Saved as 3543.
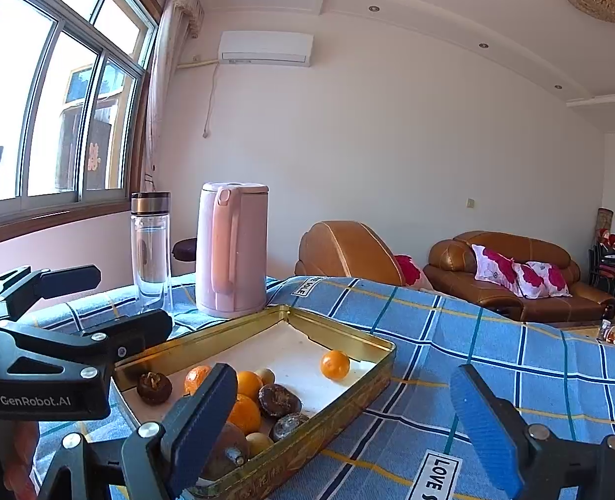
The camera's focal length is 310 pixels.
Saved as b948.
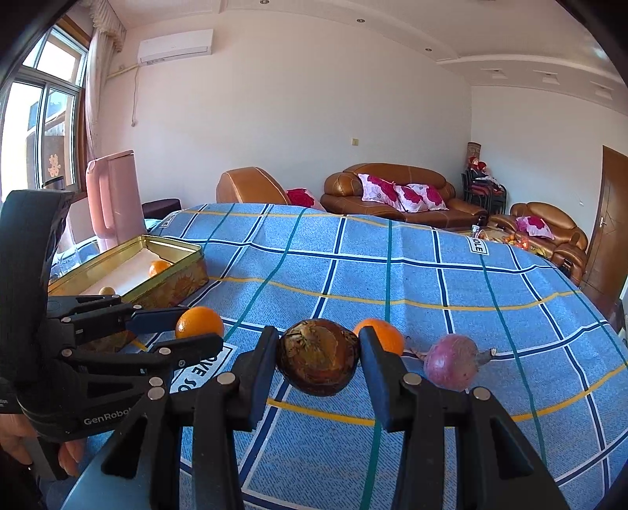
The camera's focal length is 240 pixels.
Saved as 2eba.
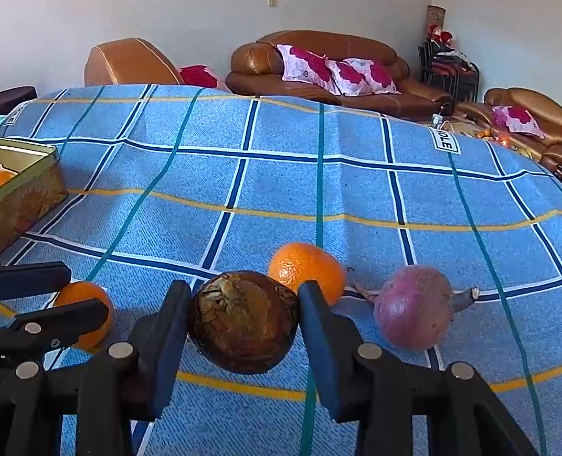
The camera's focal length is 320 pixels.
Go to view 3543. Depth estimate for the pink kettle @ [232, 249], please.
0.47 metres
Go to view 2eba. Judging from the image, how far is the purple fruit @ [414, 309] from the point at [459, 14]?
4.50 metres
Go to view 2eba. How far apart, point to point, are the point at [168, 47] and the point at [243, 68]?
0.63 metres
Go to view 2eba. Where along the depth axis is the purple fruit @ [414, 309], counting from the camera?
0.16 metres
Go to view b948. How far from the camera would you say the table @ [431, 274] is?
0.31 metres
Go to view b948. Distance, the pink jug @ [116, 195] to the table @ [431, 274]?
0.60 metres
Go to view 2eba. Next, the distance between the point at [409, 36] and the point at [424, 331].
4.32 metres
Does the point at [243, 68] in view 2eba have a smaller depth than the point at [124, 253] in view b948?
Nope
